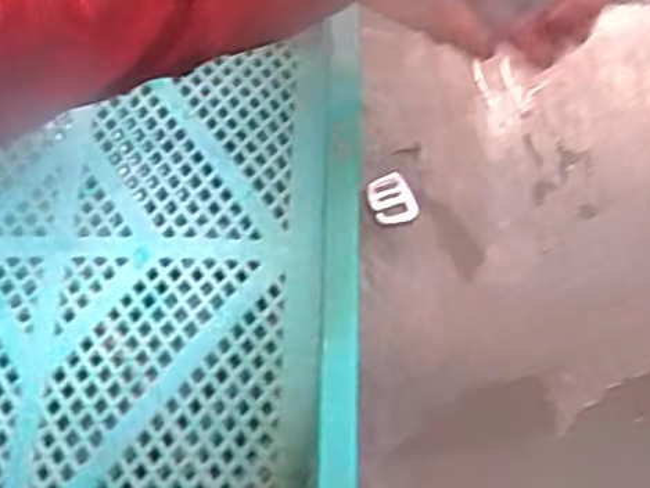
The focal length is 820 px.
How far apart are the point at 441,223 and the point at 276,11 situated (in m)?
0.21

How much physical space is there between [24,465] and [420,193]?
287mm

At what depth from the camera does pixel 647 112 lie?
54.6 centimetres

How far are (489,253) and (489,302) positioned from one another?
0.04 meters

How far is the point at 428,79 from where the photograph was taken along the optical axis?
0.57 metres

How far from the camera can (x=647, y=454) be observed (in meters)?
0.44

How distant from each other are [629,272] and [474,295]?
0.09 meters

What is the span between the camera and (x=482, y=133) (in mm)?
551

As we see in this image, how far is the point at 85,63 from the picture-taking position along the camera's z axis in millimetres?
311

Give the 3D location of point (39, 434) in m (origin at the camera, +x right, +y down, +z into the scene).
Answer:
(-0.161, 0.108, 0.469)

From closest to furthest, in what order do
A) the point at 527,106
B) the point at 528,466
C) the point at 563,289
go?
the point at 528,466 → the point at 563,289 → the point at 527,106

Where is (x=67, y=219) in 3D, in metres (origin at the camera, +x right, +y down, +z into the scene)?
(-0.163, -0.015, 0.526)

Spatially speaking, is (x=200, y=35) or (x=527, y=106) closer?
(x=200, y=35)

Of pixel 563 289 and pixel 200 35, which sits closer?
pixel 200 35

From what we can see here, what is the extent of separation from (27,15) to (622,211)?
371mm

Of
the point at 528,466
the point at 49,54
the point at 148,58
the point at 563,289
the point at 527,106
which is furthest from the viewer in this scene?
the point at 527,106

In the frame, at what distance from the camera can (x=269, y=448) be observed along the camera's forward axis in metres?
0.46

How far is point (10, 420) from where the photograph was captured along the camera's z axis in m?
0.47

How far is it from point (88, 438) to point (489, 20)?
0.31 meters

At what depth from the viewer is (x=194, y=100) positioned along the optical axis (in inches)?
22.11

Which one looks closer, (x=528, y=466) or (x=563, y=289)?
(x=528, y=466)

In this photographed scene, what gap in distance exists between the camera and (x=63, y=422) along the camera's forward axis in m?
0.47

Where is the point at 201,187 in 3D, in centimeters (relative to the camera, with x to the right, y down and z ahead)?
(-7.9, -3.6, 53.1)
